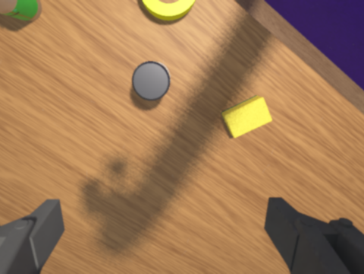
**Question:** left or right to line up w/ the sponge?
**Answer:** Right.

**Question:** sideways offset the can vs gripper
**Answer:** Left 2.0 centimeters.

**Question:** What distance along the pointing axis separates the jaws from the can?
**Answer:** 30.0 centimeters.

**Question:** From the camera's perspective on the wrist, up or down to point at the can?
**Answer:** Up.

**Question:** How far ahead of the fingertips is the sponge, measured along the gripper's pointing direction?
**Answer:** 37.7 centimeters.

